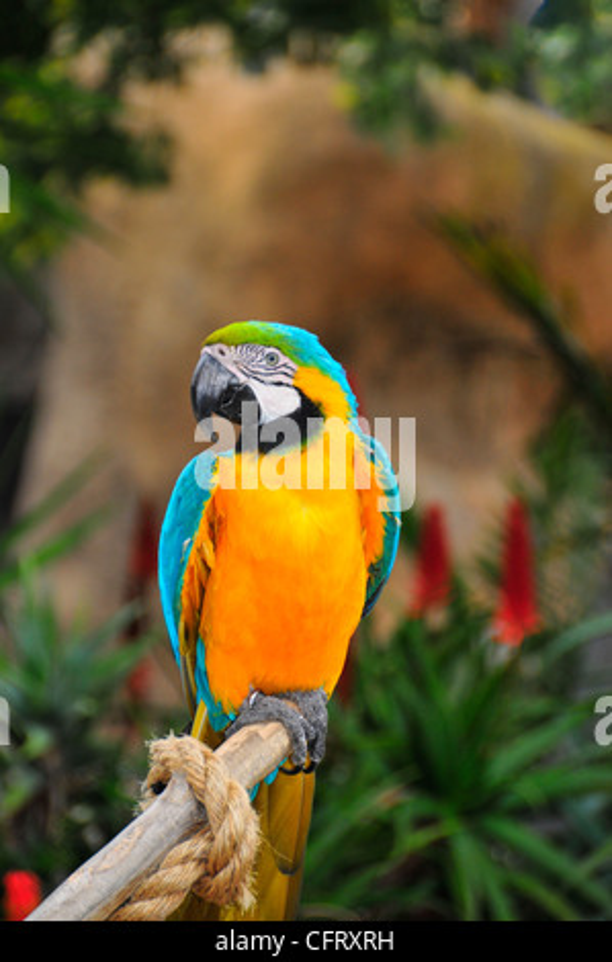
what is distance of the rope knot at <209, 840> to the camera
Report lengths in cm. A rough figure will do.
118 cm.
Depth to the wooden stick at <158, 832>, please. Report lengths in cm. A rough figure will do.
117 cm.
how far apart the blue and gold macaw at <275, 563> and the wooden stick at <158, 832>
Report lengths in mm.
279 mm.
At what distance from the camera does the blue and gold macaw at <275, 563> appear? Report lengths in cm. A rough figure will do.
133 cm.
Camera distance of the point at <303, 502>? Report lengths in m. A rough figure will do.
1.30 m.
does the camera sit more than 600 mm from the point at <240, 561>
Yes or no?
Yes.
